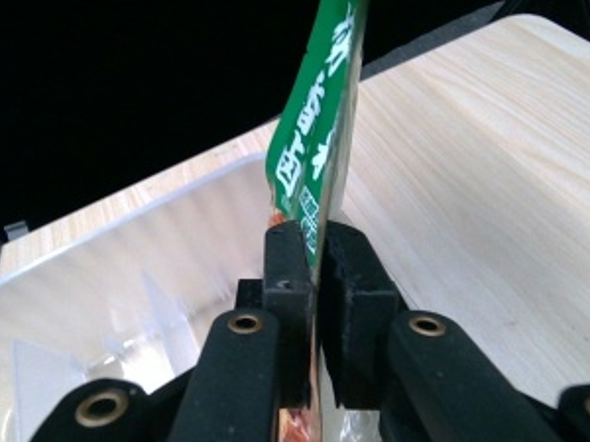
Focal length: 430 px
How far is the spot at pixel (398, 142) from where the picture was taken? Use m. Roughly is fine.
About 0.33 m.
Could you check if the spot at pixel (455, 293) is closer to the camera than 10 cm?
no
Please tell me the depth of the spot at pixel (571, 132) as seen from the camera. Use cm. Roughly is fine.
Roughly 31 cm.
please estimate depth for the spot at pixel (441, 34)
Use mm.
Roughly 1133 mm from the viewpoint.
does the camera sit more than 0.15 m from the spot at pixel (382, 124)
yes
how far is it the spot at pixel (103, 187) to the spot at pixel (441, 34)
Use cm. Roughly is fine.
Straight line: 93 cm.
